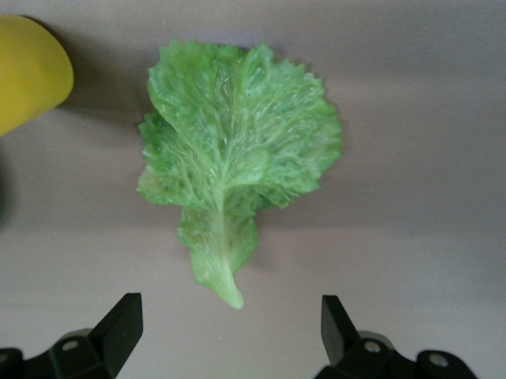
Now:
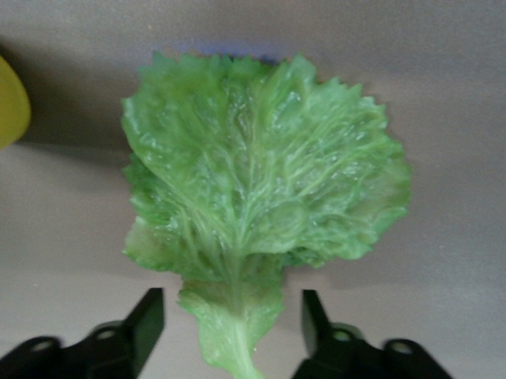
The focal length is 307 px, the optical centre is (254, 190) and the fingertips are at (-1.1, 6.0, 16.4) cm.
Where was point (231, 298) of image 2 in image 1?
[217, 226]
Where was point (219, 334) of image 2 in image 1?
[208, 257]
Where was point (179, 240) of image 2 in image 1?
[178, 182]
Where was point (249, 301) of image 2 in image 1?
[230, 231]
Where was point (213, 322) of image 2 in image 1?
[203, 248]
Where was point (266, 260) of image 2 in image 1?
[244, 199]
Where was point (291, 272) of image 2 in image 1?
[266, 222]
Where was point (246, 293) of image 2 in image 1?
[228, 224]
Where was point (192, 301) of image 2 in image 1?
[187, 231]
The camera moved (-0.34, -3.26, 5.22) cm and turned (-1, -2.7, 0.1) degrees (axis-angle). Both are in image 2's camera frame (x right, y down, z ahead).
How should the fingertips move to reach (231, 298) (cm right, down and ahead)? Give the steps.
Match in image 1: (217, 226)
Lens distortion: small
Corrected for the turn = (217, 226) rotated by (1, 2.7, -0.1) degrees = (232, 220)
Parallax in y = 220 - 298 = -78 px
Pixels from centre = 220 - 190 = 30 px
Depth = (focal length * move down - pixels from centre * move ahead) / parallax = (307 * (-3.26) - 30 * 5.22) / (-78) = (-1000.82 - 156.6) / (-78) = -1157.42 / (-78) = 14.8 cm
Right of the camera = (x - centre x) * depth / focal length = (231 - 254) * 14.8 / 307 = -1.1 cm
Down from the camera = (y - centre y) * depth / focal length = (298 - 190) * 14.8 / 307 = 5.2 cm
From the fingertips = (right, down, depth) - fingertips = (-1.1, 5.2, 14.8) - (-1.1, 6.0, 16.4) = (0.0, -0.8, -1.6) cm
Would closing now pinch that exact spot? yes
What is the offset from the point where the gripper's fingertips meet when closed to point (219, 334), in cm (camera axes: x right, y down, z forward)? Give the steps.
Match in image 1: (208, 257)
Lens distortion: small
Corrected for the turn = (208, 257) rotated by (1, 2.7, -0.1) degrees = (223, 251)
Parallax in y = 251 - 334 = -83 px
Pixels from centre = 251 - 190 = 61 px
Depth = (focal length * move down - pixels from centre * move ahead) / parallax = (307 * (-3.26) - 61 * 5.22) / (-83) = (-1000.82 - 318.42) / (-83) = -1319.24 / (-83) = 15.9 cm
Right of the camera = (x - centre x) * depth / focal length = (219 - 254) * 15.9 / 307 = -1.8 cm
Down from the camera = (y - centre y) * depth / focal length = (334 - 190) * 15.9 / 307 = 7.5 cm
From the fingertips = (right, down, depth) - fingertips = (-1.8, 7.5, 15.9) - (-1.1, 6.0, 16.4) = (-0.7, 1.5, -0.5) cm
Would closing now pinch that exact spot? maybe
